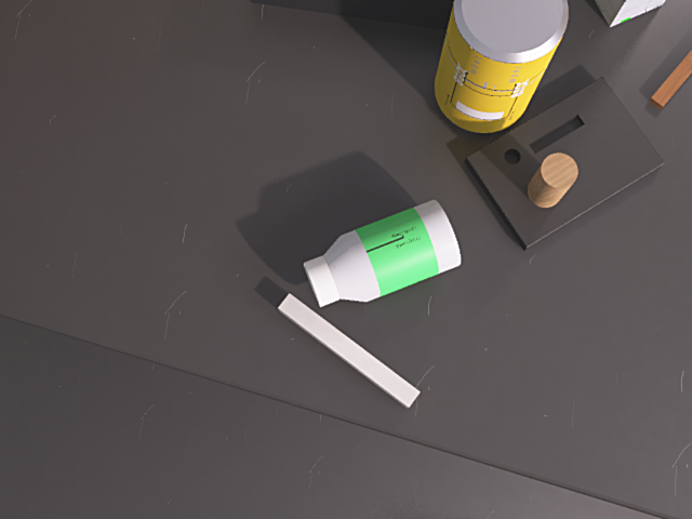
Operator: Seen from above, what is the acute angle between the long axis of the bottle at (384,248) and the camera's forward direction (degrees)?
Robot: Approx. 67 deg
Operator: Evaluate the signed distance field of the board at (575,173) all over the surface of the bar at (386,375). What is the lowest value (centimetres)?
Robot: Approx. 12 cm
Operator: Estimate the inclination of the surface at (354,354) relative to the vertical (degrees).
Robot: Approx. 90 deg
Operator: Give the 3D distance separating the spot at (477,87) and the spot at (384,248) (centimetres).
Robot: Approx. 11 cm
